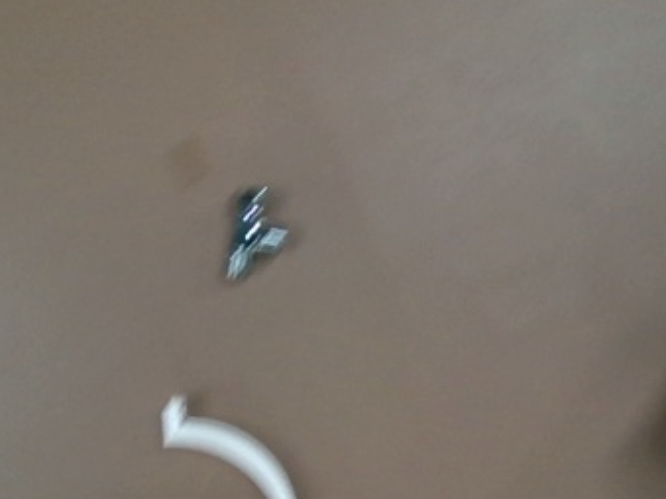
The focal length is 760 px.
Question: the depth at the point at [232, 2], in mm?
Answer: Depth: 547 millimetres.

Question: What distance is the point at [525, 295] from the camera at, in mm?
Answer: That's 542 millimetres.

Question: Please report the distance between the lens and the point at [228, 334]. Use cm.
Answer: The point at [228, 334] sits about 53 centimetres away.

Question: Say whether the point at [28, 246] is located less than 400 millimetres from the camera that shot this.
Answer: no

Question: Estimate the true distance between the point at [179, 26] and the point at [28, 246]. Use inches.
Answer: My estimate is 7 inches.

